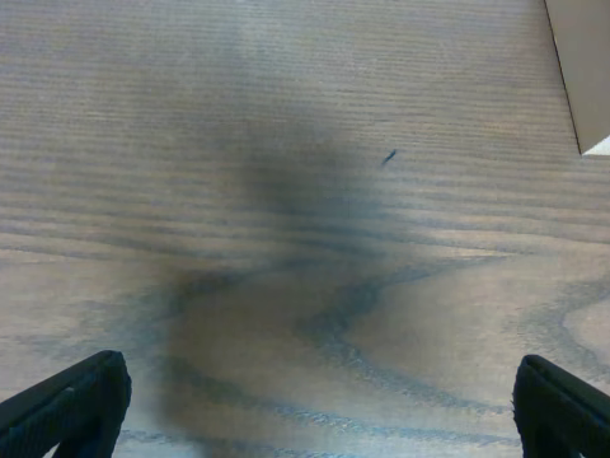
Q1. How far does the spot at pixel (413, 429) sit from the spot at pixel (78, 135) in centimeters? Round it.
A1. That's roughly 22 cm.

Q2. Which has the larger depth value, the spot at pixel (78, 135) or the spot at pixel (162, 347)?
A2. The spot at pixel (78, 135), it's more distant.

Q3. Let me know the depth of the spot at pixel (64, 353). Use centimeters. Round it.
A3. About 18 cm from the camera.

Q4. How far from the camera would you say the spot at pixel (191, 283) is in centimeters? Round it.
A4. Maybe 20 cm.

Q5. Need depth of the spot at pixel (14, 31) from the camera. Use centimeters. Round it.
A5. Estimated at 24 cm.

Q6. So how far away from us is the spot at pixel (372, 213) in this picture in centimeters? Round it.
A6. That's 21 cm.

Q7. Find the distance between the spot at pixel (413, 429) and the camera. Use centimeters. Round it.
A7. 18 cm, roughly.

